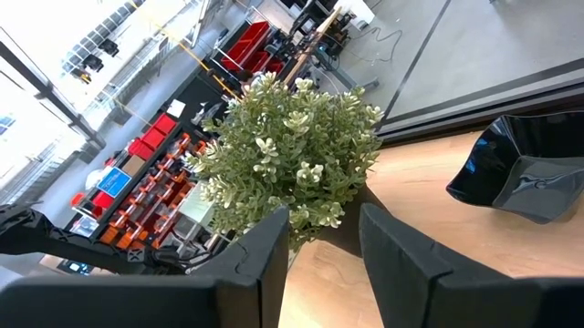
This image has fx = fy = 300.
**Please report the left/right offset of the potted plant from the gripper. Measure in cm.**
Left: 1.2 cm.

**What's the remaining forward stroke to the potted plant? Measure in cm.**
13.8 cm.

